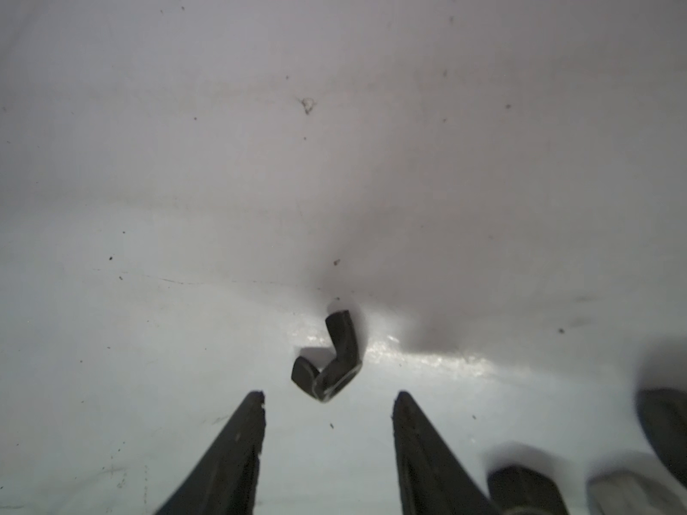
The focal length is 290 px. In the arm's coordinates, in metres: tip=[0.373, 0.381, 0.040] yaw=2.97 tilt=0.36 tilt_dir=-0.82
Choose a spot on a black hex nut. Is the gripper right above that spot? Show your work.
Black hex nut: pixel (524, 492)
Going straight down, the gripper lands at: (340, 383)
Gap right in the picture ≈ 0.066 m
Gap up in the picture ≈ -0.028 m
Picture right, in the arm's axes = (cos(yaw), sin(yaw)) = (cos(2.97), sin(2.97)) = (-0.985, 0.171)
Picture up, in the arm's axes = (-sin(yaw), cos(yaw)) = (-0.171, -0.985)
Move = gap right · picture right + gap up · picture up = 0.066 · (-0.985, 0.171) + (-0.028) · (-0.171, -0.985) = (-0.060, 0.039) m
New position = tip + move = (0.373, 0.381) + (-0.060, 0.039) = (0.313, 0.420) m
Length of the move = √((-0.060)² + 0.039²) = 0.072 m
Lined up (within 0.02 m)? 0.072 ≥ 0.02, so no
